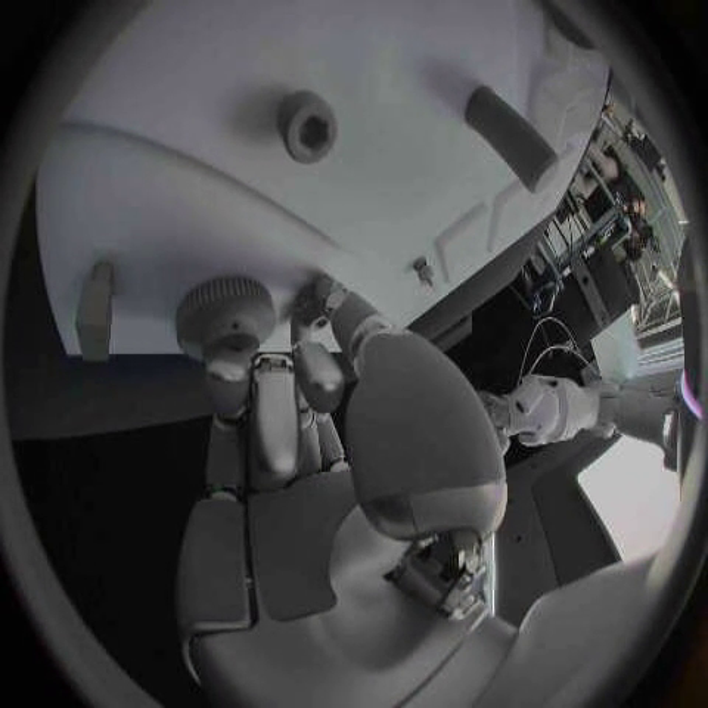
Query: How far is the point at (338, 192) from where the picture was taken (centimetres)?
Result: 6.7
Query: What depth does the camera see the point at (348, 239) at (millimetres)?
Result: 94
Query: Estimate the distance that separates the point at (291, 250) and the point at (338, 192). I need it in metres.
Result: 0.038
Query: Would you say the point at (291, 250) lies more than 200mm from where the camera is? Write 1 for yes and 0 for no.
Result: 0
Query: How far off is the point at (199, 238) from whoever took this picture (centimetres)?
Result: 6.2
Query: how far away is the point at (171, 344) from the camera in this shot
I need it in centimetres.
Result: 10.0
